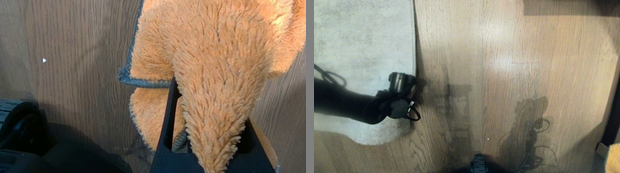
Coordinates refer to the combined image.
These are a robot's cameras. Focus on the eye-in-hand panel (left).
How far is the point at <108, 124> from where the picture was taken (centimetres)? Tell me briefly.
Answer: Maybe 55.1 centimetres.
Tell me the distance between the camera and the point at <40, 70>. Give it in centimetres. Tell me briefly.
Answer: Estimated at 51.7 centimetres.
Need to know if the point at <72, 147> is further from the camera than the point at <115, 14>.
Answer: yes
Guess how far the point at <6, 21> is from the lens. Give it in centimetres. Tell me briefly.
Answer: Depth: 48.3 centimetres.
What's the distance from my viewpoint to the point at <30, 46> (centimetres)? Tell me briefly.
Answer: Around 49.9 centimetres.
